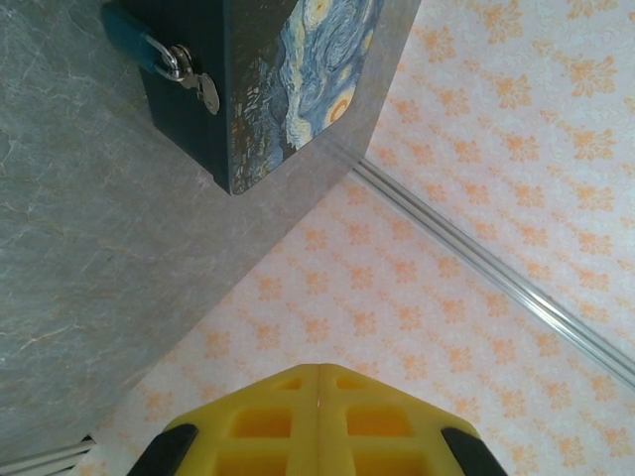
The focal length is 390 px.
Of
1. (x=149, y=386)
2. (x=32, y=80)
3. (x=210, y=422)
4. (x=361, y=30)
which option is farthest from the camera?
(x=149, y=386)

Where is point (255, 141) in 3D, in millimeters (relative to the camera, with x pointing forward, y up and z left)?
(224, 56, 33)

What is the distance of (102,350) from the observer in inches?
16.86

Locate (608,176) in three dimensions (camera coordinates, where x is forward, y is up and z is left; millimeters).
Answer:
(527, 86, -404)

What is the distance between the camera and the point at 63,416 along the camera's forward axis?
0.47 m

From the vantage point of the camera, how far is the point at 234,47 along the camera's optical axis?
0.16 meters

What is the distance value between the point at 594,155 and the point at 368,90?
0.32 meters

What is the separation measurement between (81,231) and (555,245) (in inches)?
28.12

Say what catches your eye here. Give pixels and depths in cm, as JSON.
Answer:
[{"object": "tin", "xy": [289, 80], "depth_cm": 20.9}]

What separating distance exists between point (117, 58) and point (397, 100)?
0.56 meters

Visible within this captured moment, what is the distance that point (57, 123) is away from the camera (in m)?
0.20

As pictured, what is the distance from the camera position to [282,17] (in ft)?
0.55

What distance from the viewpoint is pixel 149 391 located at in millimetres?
677

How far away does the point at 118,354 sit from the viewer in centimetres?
47.3

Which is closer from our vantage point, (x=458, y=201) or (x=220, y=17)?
(x=220, y=17)

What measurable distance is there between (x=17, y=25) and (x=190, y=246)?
0.29 meters

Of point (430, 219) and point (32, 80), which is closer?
point (32, 80)

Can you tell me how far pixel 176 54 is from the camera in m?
0.18
